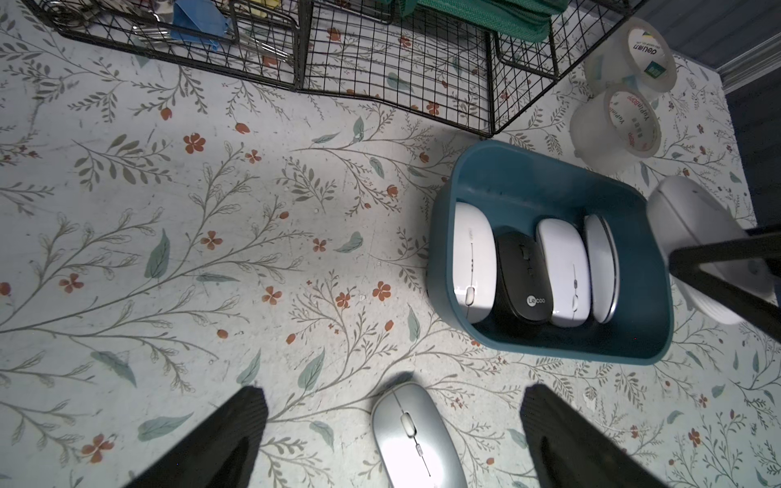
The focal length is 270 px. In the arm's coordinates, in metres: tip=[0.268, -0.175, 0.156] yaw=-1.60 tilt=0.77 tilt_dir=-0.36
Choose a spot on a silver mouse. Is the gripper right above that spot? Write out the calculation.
Silver mouse: pixel (419, 454)
Spot straight below the gripper: (337, 352)
Gap right in the picture ≈ 0.062 m
Gap up in the picture ≈ -0.068 m
Picture right, in the arm's axes = (cos(yaw), sin(yaw)) = (cos(-1.60), sin(-1.60)) = (-0.029, -1.000)
Picture up, in the arm's axes = (-sin(yaw), cos(yaw)) = (1.000, -0.029)
Move = gap right * picture right + gap up * picture up = 0.062 * (-0.029, -1.000) + (-0.068) * (1.000, -0.029) = (-0.070, -0.060) m
Target = tip + move = (0.268, -0.175) + (-0.070, -0.060) = (0.198, -0.235) m
Distance to move = sqrt((-0.070)^2 + (-0.060)^2) = 0.092 m
Lined up (within 0.02 m)? 0.092 >= 0.02, so no
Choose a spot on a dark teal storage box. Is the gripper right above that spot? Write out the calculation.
Dark teal storage box: pixel (516, 184)
Spot straight below the gripper: (337, 352)
Gap right in the picture ≈ 0.174 m
Gap up in the picture ≈ 0.153 m
Picture right, in the arm's axes = (cos(yaw), sin(yaw)) = (cos(-1.60), sin(-1.60)) = (-0.029, -1.000)
Picture up, in the arm's axes = (-sin(yaw), cos(yaw)) = (1.000, -0.029)
Move = gap right * picture right + gap up * picture up = 0.174 * (-0.029, -1.000) + 0.153 * (1.000, -0.029) = (0.148, -0.178) m
Target = tip + move = (0.268, -0.175) + (0.148, -0.178) = (0.416, -0.353) m
Distance to move = sqrt(0.148^2 + (-0.178)^2) = 0.231 m
Lined up (within 0.02 m)? 0.231 >= 0.02, so no
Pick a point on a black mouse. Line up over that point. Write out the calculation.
Black mouse: pixel (524, 293)
Spot straight below the gripper: (337, 352)
Gap right in the picture ≈ 0.167 m
Gap up in the picture ≈ 0.047 m
Picture right, in the arm's axes = (cos(yaw), sin(yaw)) = (cos(-1.60), sin(-1.60)) = (-0.029, -1.000)
Picture up, in the arm's axes = (-sin(yaw), cos(yaw)) = (1.000, -0.029)
Move = gap right * picture right + gap up * picture up = 0.167 * (-0.029, -1.000) + 0.047 * (1.000, -0.029) = (0.042, -0.168) m
Target = tip + move = (0.268, -0.175) + (0.042, -0.168) = (0.310, -0.343) m
Distance to move = sqrt(0.042^2 + (-0.168)^2) = 0.173 m
Already lined up (within 0.02 m)? 0.173 >= 0.02, so no
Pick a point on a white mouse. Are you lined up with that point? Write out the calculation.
White mouse: pixel (559, 239)
Spot straight below the gripper: (337, 352)
Gap right in the picture ≈ 0.227 m
Gap up in the picture ≈ 0.103 m
Picture right, in the arm's axes = (cos(yaw), sin(yaw)) = (cos(-1.60), sin(-1.60)) = (-0.029, -1.000)
Picture up, in the arm's axes = (-sin(yaw), cos(yaw)) = (1.000, -0.029)
Move = gap right * picture right + gap up * picture up = 0.227 * (-0.029, -1.000) + 0.103 * (1.000, -0.029) = (0.096, -0.230) m
Target = tip + move = (0.268, -0.175) + (0.096, -0.230) = (0.364, -0.405) m
Distance to move = sqrt(0.096^2 + (-0.230)^2) = 0.249 m
Lined up (within 0.02 m)? 0.249 >= 0.02, so no
